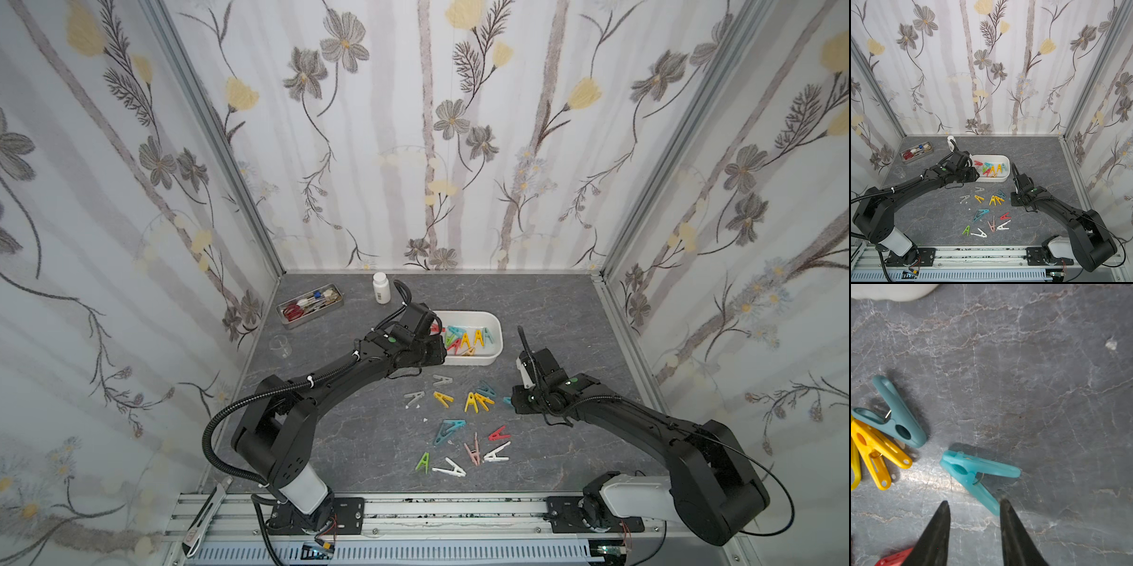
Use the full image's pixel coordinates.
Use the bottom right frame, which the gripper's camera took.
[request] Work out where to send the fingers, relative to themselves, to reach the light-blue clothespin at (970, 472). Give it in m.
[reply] Left by 0.002 metres; up by 0.008 metres; forward by 0.022 metres.
